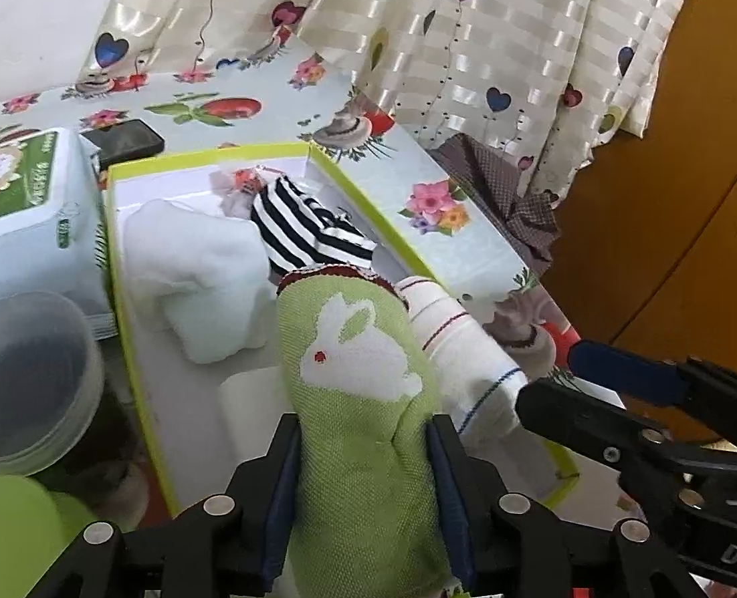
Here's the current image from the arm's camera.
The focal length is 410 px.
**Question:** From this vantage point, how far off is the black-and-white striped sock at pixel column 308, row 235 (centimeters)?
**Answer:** Roughly 21.6 cm from the viewpoint.

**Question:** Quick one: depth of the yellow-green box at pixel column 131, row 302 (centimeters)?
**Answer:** It's about 16.8 cm away.

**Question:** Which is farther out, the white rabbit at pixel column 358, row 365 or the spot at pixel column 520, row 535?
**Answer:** Probably the white rabbit at pixel column 358, row 365.

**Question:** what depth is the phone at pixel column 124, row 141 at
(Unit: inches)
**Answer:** 11.5 in, roughly.

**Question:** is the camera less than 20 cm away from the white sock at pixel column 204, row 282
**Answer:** yes

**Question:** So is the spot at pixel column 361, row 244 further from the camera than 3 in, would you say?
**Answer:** yes

